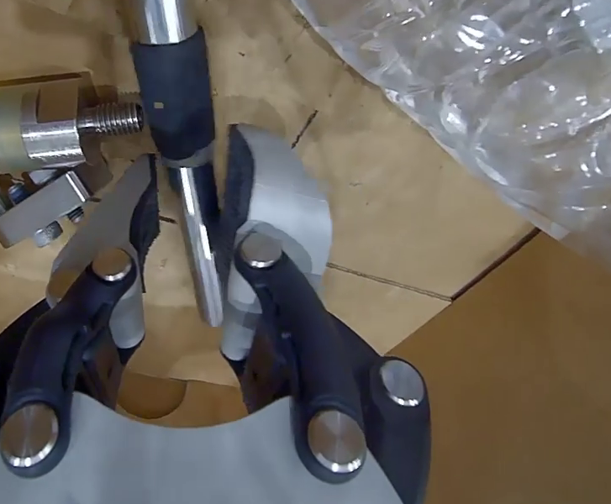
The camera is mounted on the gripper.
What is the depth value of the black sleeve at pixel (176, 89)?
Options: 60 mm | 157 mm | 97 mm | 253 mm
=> 97 mm
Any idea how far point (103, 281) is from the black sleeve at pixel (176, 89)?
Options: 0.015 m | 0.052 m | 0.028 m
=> 0.052 m
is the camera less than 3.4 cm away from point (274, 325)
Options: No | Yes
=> No
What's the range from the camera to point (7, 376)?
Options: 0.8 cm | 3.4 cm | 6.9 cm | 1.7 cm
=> 6.9 cm
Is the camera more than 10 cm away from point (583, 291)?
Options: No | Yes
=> Yes
